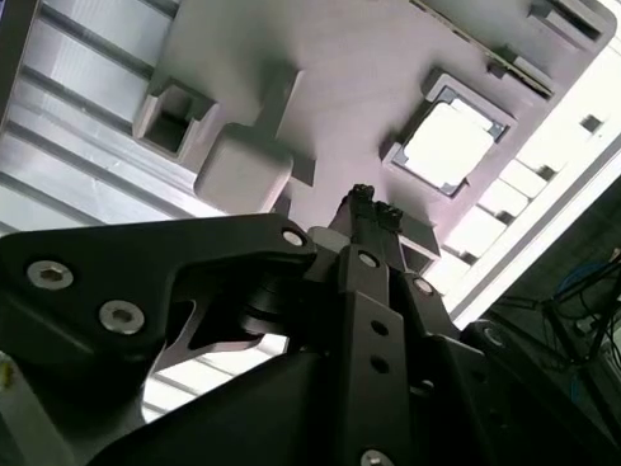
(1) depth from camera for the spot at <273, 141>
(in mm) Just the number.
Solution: 192
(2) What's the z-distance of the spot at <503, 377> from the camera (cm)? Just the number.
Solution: 9.9
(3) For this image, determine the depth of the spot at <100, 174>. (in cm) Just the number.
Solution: 34.8
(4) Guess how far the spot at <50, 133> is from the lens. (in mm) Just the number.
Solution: 335
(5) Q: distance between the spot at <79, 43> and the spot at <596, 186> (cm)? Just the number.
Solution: 34.1
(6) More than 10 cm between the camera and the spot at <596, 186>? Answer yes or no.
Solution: Yes.
